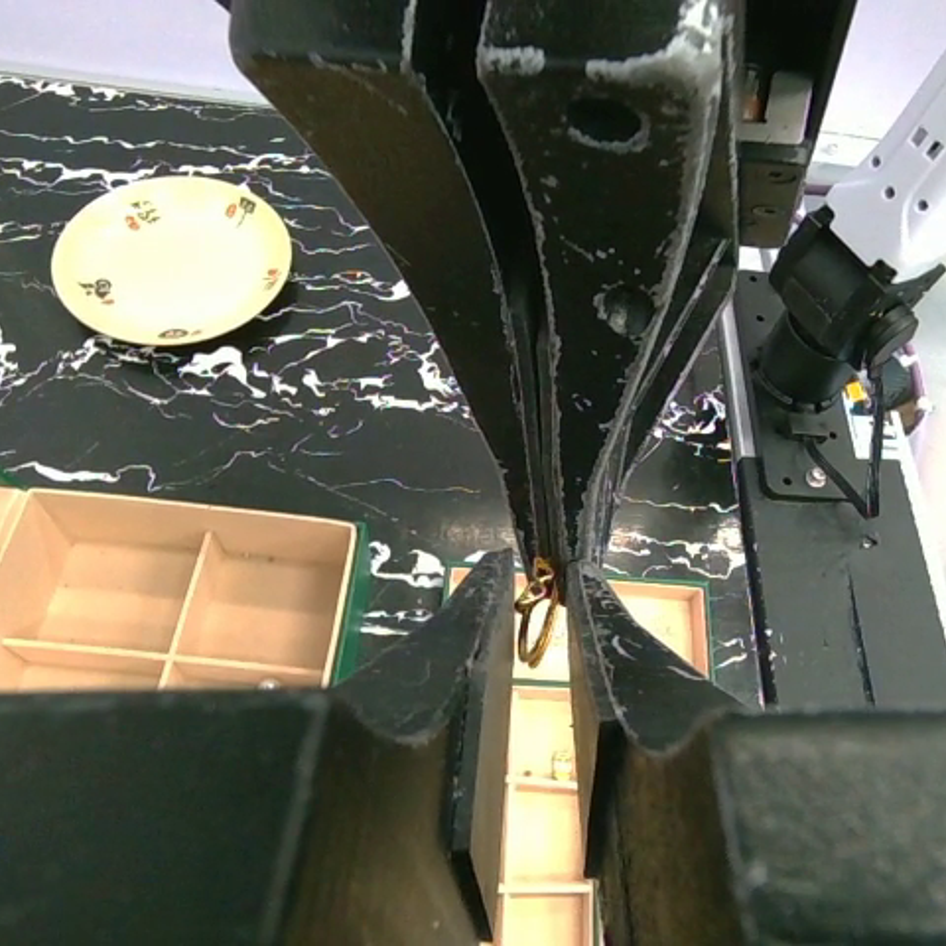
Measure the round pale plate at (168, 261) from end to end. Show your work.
Actual span ≈ 15.3 cm
Edge pixels: (52, 261), (290, 261)
Span in the image = 290 - 52 = 238 px
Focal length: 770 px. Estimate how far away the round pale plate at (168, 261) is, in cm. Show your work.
Depth = focal length · actual span / span in the image = 770 · 15.3 / 238 = 49.5 cm
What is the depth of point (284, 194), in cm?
58.3
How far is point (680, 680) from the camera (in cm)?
8.6
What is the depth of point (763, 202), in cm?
13.0
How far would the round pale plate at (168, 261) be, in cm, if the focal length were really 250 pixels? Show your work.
Depth = focal length · actual span / span in the image = 250 · 15.3 / 238 = 16.1 cm
